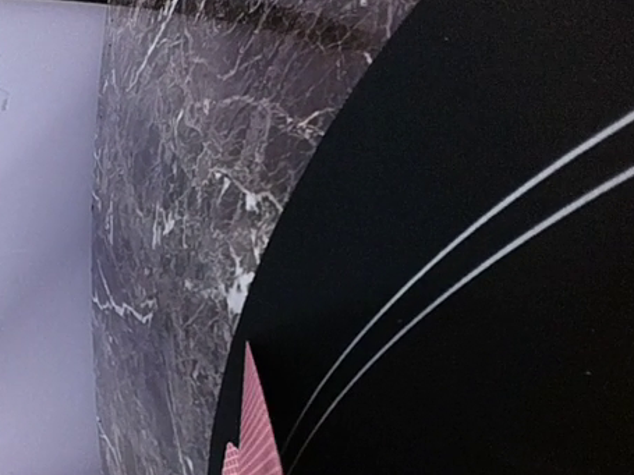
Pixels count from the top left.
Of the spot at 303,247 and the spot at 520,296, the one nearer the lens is the spot at 520,296.
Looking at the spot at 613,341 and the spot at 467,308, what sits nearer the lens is the spot at 613,341.
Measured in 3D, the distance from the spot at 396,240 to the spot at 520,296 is 0.031 m.
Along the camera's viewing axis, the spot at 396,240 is 0.098 m out.
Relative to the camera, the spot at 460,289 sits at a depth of 0.084 m.
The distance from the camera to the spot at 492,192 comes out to 0.078 m.
